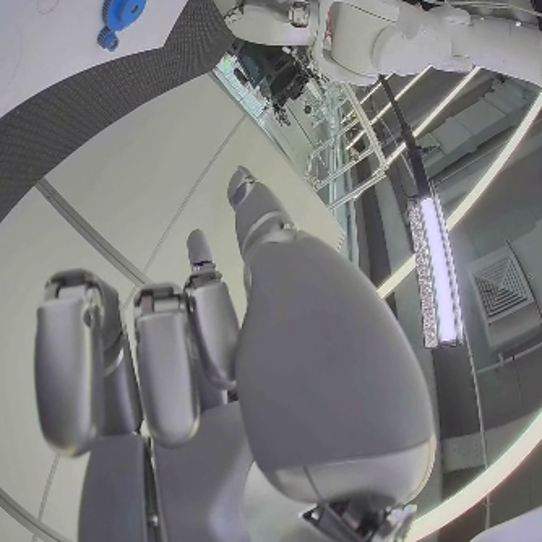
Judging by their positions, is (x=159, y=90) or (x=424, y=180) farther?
(x=424, y=180)

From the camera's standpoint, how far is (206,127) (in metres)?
1.098

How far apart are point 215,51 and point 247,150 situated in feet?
2.628

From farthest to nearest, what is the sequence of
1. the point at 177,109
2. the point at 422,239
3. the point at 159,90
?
the point at 177,109 > the point at 422,239 > the point at 159,90

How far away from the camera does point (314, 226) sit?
155.1 cm

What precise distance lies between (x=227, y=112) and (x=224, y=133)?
11.1 cm

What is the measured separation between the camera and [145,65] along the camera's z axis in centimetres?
27.2

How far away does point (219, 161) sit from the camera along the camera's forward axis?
3.782 feet

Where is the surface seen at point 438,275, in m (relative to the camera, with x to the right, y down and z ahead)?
(0.480, 0.010, 0.522)

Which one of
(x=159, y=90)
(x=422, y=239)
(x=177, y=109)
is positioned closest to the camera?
(x=159, y=90)

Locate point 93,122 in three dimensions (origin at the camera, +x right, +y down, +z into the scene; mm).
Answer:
(-281, -189, 248)

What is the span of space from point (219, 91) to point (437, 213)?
1.200 m

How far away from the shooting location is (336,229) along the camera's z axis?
164.4 cm

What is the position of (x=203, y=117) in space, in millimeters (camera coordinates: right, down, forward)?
(-371, -683, 1070)

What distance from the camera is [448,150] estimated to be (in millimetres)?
2601

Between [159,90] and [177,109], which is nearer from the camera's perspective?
[159,90]

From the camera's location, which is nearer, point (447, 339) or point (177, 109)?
point (447, 339)

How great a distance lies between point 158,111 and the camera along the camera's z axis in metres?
0.872

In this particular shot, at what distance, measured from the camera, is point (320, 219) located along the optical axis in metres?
1.581

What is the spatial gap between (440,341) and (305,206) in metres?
1.174

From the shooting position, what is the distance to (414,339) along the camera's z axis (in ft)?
6.524

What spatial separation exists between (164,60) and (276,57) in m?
1.600

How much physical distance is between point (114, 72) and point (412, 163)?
0.801 m
